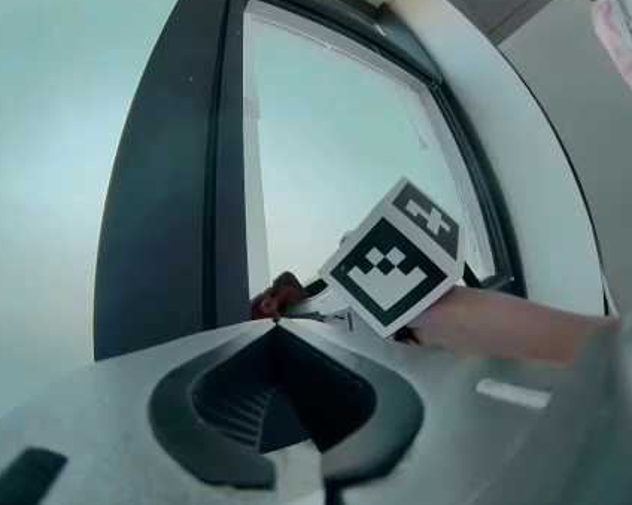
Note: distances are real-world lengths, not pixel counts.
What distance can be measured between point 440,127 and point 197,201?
95.5 centimetres

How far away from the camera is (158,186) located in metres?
0.14

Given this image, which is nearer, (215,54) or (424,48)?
(215,54)

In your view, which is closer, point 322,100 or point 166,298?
point 166,298

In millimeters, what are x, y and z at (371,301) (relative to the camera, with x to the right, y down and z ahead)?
(36, 32, 149)

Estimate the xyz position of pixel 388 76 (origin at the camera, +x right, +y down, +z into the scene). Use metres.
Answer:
(0.296, -0.623, 0.678)

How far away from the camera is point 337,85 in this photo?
50.2 centimetres

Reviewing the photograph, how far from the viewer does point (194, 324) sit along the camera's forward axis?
0.459ft

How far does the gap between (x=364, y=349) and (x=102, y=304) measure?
0.15m

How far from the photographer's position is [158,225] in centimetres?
13.6

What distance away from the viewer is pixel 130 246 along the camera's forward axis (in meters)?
0.12

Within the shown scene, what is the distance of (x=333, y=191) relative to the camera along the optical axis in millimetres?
396

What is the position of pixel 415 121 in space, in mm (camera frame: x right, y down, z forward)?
(362, -435, 693)

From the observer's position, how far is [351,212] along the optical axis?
0.41 metres

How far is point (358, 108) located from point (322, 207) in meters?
0.35

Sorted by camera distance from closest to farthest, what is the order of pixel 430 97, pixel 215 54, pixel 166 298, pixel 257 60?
pixel 166 298 → pixel 215 54 → pixel 257 60 → pixel 430 97

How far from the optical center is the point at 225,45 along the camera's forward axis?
0.670 feet

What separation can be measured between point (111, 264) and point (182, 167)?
0.09 meters

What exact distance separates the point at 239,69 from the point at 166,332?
1.092 feet

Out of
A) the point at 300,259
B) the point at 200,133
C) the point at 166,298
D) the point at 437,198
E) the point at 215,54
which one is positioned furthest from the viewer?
the point at 437,198

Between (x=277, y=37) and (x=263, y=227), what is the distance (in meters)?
0.55

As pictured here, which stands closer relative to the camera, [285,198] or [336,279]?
[336,279]

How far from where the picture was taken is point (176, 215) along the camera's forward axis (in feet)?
0.47
